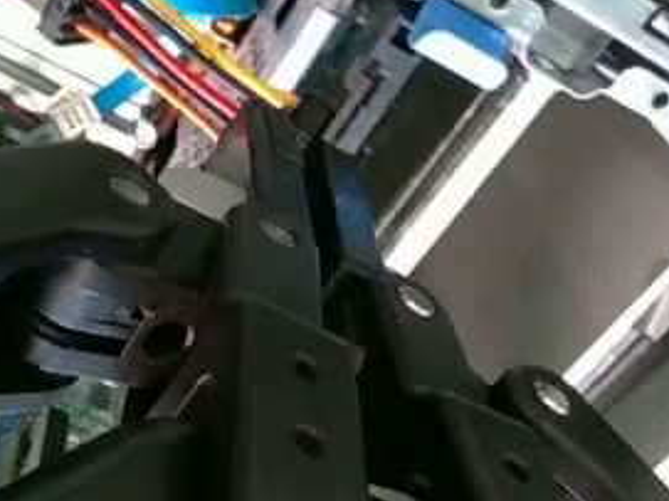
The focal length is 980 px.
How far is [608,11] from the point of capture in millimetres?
157

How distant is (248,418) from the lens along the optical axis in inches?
3.23

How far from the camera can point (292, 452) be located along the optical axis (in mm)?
81

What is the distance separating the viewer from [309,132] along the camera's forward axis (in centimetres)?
16.3

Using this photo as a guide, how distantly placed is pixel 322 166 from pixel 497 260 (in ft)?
0.473

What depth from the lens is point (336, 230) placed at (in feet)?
0.451

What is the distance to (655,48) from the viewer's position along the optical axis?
0.162m

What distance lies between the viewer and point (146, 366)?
0.358 ft

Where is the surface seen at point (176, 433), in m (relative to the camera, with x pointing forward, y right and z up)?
(0.086, -0.014, -0.016)

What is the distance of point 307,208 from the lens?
13.3 cm

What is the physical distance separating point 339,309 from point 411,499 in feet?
0.121

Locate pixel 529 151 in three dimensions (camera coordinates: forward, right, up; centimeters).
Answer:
(29.5, 5.6, 2.9)

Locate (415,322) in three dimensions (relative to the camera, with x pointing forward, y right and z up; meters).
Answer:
(0.125, 0.010, -0.009)

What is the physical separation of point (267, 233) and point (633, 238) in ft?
0.423

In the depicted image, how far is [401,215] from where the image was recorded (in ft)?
0.635

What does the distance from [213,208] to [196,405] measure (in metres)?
0.040
